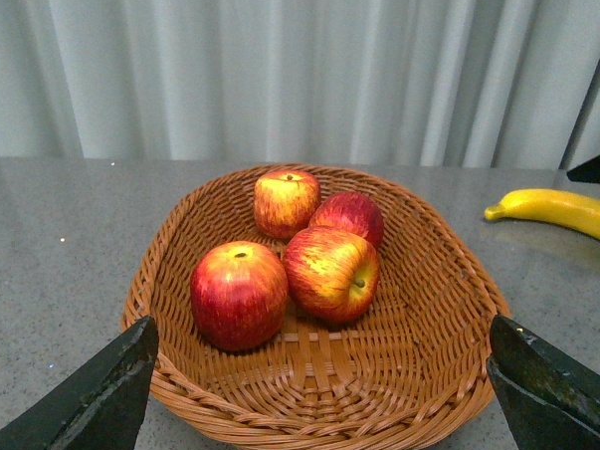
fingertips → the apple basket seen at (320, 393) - 0.166 m
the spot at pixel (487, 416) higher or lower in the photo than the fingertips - lower
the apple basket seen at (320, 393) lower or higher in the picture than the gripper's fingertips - lower
